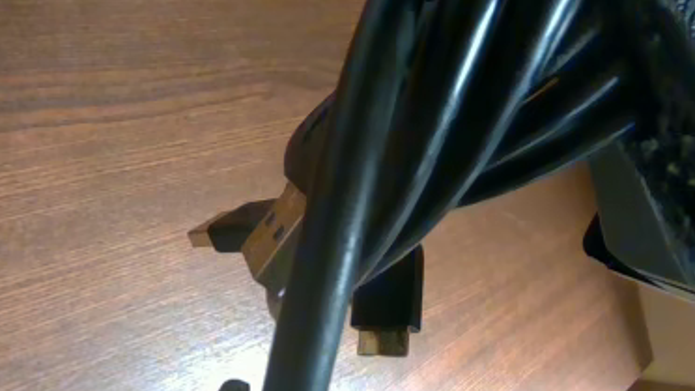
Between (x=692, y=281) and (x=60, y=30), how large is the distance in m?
0.305

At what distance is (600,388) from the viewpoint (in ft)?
2.162

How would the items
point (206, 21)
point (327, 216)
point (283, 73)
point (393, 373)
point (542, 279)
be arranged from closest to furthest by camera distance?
point (327, 216), point (206, 21), point (283, 73), point (393, 373), point (542, 279)

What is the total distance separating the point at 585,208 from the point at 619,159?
616 millimetres

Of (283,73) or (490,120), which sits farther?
(283,73)

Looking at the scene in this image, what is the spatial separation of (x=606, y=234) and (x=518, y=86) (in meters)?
0.061

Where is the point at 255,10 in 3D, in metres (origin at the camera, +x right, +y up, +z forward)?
(-0.063, 0.124, 0.403)

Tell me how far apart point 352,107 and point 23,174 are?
0.865 ft

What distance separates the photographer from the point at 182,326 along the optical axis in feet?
1.094

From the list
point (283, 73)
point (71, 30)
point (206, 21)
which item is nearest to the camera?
point (71, 30)

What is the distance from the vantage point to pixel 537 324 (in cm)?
59.0

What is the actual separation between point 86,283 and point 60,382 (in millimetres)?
50

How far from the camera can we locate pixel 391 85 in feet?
0.252

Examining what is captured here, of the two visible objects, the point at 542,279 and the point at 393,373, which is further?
the point at 542,279

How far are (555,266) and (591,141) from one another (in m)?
0.559

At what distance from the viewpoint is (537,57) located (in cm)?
8.1

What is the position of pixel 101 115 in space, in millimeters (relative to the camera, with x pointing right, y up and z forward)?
(-134, 44, 317)

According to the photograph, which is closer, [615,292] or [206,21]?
[206,21]

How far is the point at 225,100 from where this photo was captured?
375mm

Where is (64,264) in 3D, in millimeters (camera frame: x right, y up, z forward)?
(-143, -35, 292)

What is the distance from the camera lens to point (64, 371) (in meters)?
0.286

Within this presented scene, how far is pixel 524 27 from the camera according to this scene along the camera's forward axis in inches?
3.12

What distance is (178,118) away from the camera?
13.80 inches
